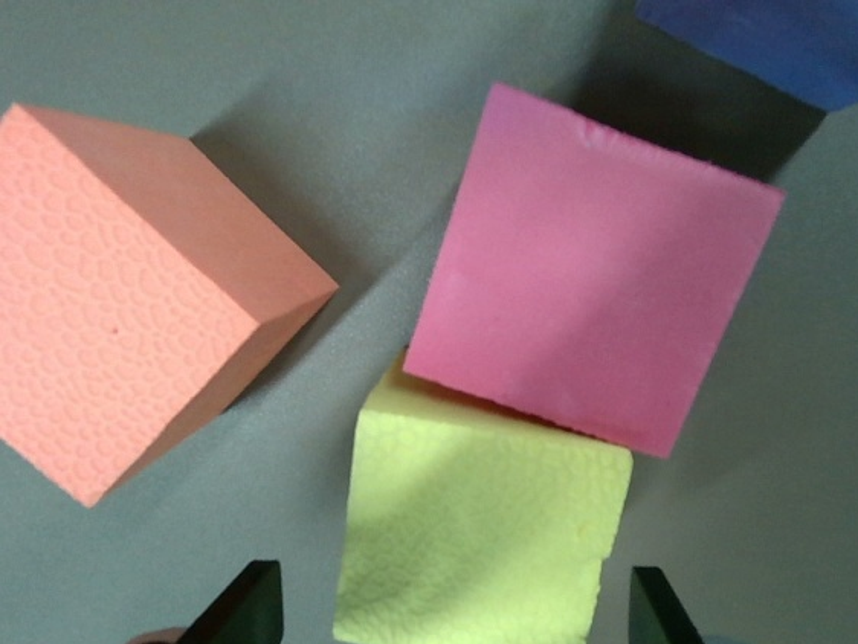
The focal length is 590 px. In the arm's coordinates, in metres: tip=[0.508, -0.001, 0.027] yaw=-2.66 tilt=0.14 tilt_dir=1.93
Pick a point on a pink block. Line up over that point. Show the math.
Pink block: pixel (602, 251)
Where the gripper would land: (456, 596)
Error right in the picture: about 0.035 m
Error up in the picture: about 0.095 m
Picture right, in the arm's axes = (cos(yaw), sin(yaw)) = (cos(-2.66), sin(-2.66)) = (-0.886, -0.463)
Picture up, in the arm's axes = (-sin(yaw), cos(yaw)) = (0.463, -0.886)
Move = error right * picture right + error up * picture up = 0.035 * (-0.886, -0.463) + 0.095 * (0.463, -0.886) = (0.013, -0.100) m
Goal = tip + move = (0.508, -0.001) + (0.013, -0.100) = (0.521, -0.101) m
Distance to move = sqrt(0.013^2 + (-0.100)^2) = 0.101 m
Lined up to begin with (within 0.02 m)? 0.101 >= 0.02, so no
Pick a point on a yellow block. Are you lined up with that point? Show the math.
Yellow block: pixel (483, 519)
Where the gripper would land: (456, 596)
Error right in the picture: about 0.010 m
Error up in the picture: about 0.038 m
Picture right, in the arm's axes = (cos(yaw), sin(yaw)) = (cos(-2.66), sin(-2.66)) = (-0.886, -0.463)
Picture up, in the arm's axes = (-sin(yaw), cos(yaw)) = (0.463, -0.886)
Move = error right * picture right + error up * picture up = 0.010 * (-0.886, -0.463) + 0.038 * (0.463, -0.886) = (0.009, -0.038) m
Goal = tip + move = (0.508, -0.001) + (0.009, -0.038) = (0.517, -0.039) m
Distance to move = sqrt(0.009^2 + (-0.038)^2) = 0.039 m
Lined up (within 0.02 m)? 0.039 >= 0.02, so no
